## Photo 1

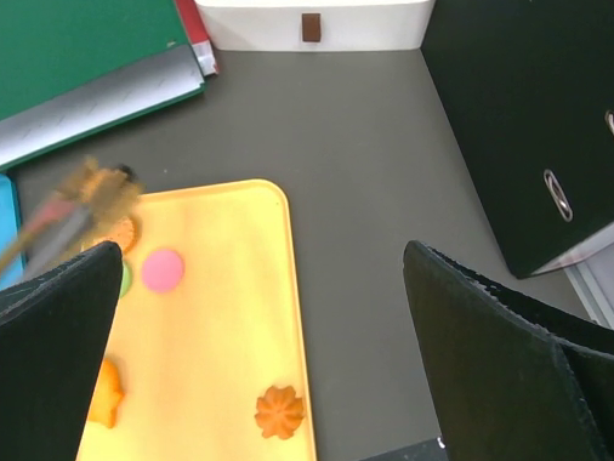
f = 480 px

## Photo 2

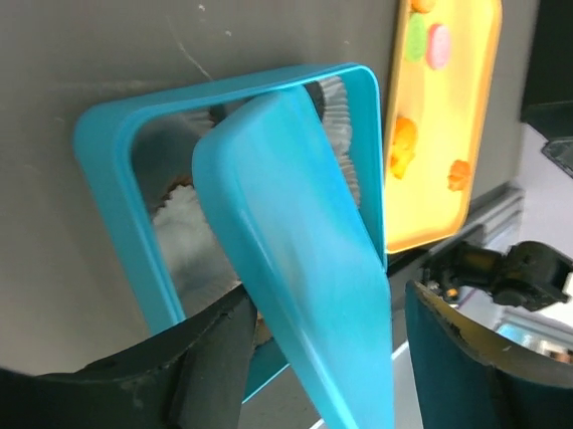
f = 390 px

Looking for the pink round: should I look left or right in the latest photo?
right
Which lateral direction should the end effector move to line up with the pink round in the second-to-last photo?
left
